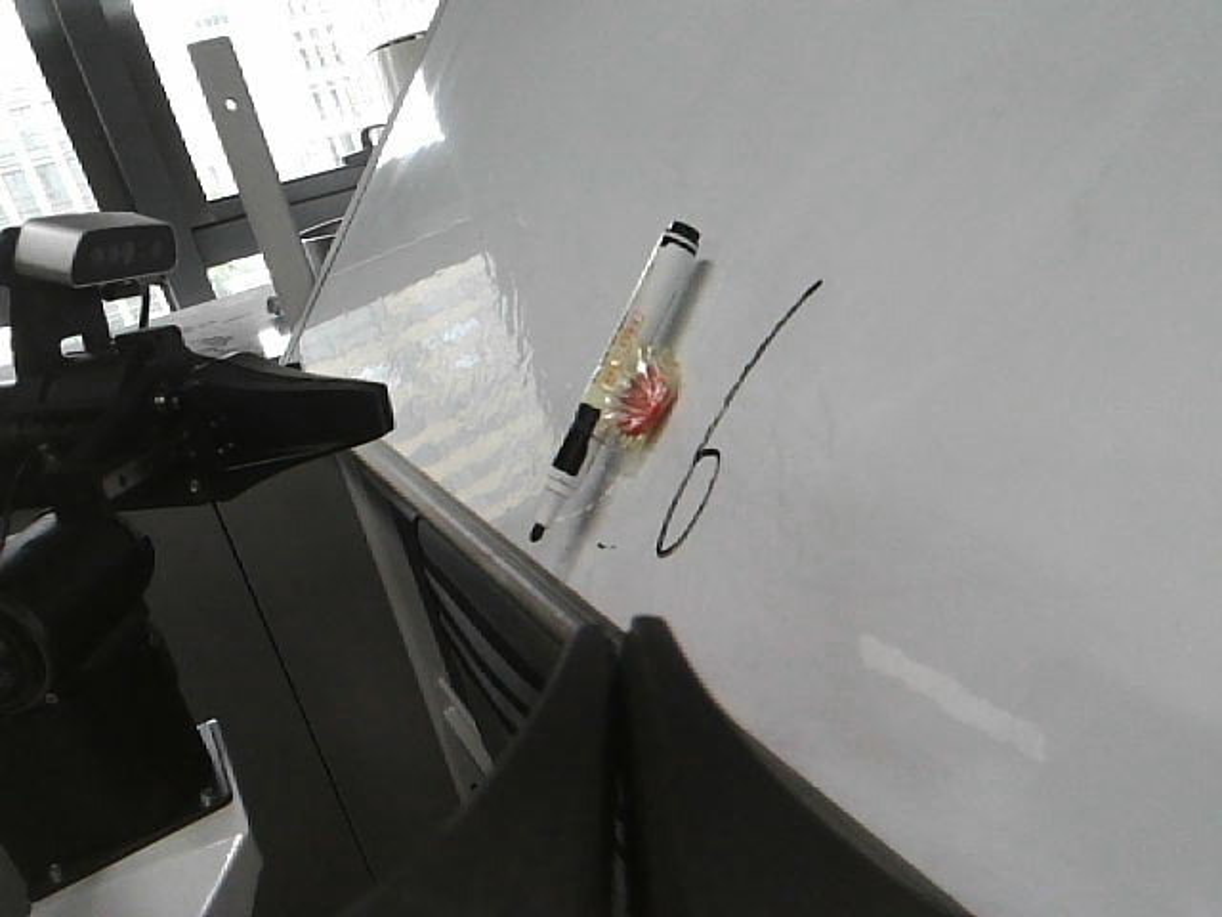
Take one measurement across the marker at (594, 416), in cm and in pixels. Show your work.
Physical span ≈ 14.2 cm
Edges: (532, 542), (690, 226)
Span in the image = sqrt((690 - 532)^2 + (542 - 226)^2) = 353 px
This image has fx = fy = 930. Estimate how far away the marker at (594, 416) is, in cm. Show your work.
Depth = focal length * physical span / span in the image = 930 * 14.2 / 353 = 37.4 cm
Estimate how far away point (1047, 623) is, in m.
0.214
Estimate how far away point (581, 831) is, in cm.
7.0
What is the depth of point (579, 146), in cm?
51.9
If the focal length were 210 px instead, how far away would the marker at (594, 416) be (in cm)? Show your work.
Depth = focal length * physical span / span in the image = 210 * 14.2 / 353 = 8.4 cm
